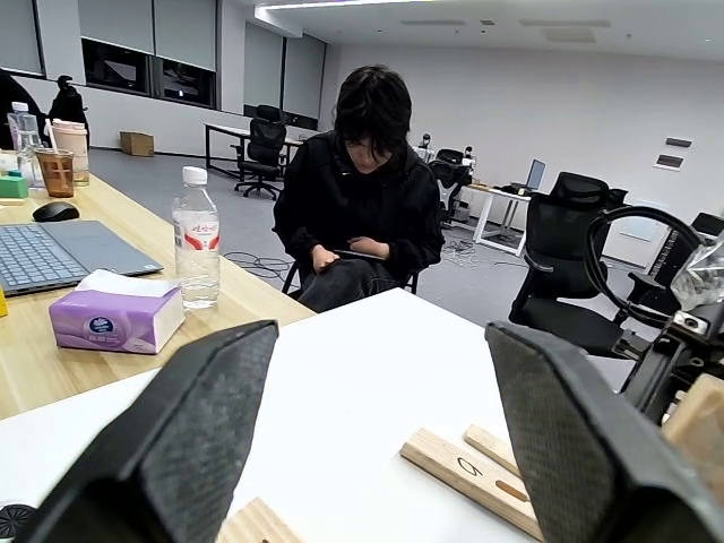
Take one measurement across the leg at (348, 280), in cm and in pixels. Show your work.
Real size ≈ 26.5 cm
Edge pixels: (300, 297), (385, 268)
Size in pixels = √((385 − 300)² + (297 − 268)²) = 90 px
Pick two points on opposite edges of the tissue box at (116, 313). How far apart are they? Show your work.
Real size ≈ 10.7 cm
Edge pixels: (113, 351), (120, 276)
Size in pixels = √((120 − 113)² + (351 − 276)²) = 75 px
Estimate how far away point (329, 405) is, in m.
0.41
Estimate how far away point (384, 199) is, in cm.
103.6
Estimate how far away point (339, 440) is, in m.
0.37
